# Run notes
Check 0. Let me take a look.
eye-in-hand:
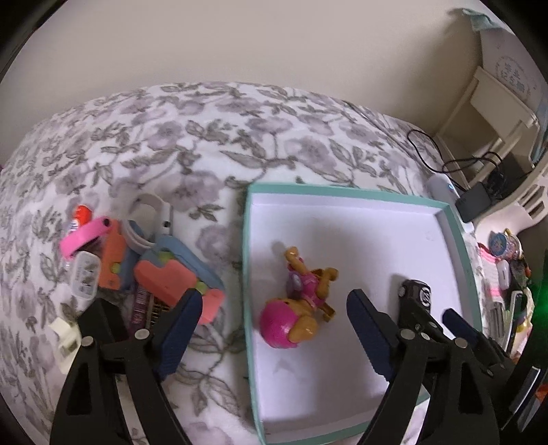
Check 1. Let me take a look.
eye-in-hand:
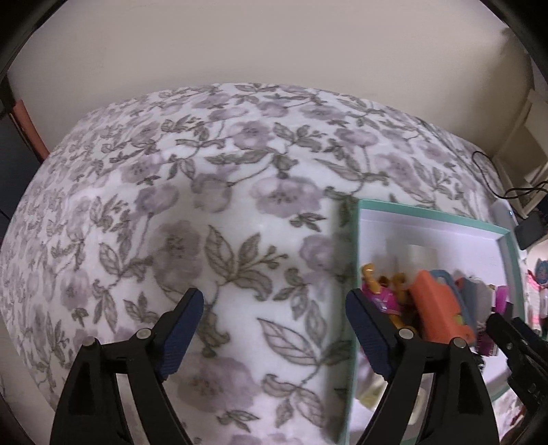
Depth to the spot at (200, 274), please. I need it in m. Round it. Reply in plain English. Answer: The depth of the spot at (200, 274) is 0.18 m.
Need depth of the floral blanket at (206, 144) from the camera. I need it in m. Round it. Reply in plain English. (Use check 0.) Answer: Measured from the camera, the floral blanket at (206, 144) is 0.25 m away.
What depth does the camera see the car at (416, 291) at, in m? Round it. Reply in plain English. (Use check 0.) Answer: The depth of the car at (416, 291) is 0.17 m.
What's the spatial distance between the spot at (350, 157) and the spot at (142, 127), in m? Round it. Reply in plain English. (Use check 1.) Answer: The Euclidean distance from the spot at (350, 157) to the spot at (142, 127) measures 0.37 m.
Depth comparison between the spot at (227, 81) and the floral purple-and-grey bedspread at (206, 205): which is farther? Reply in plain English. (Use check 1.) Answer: Ranking the spot at (227, 81) and the floral purple-and-grey bedspread at (206, 205) by depth, the farther comes out as the spot at (227, 81).
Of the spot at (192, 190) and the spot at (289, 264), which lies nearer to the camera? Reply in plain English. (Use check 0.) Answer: Looking at the spot at (192, 190) and the spot at (289, 264), what sits nearer the lens is the spot at (289, 264).
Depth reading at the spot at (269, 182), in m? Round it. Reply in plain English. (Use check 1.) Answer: The distance from the camera to the spot at (269, 182) is 0.23 m.
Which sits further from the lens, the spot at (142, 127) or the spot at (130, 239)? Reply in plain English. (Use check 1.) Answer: Ranking the spot at (130, 239) and the spot at (142, 127) by depth, the farther comes out as the spot at (142, 127).
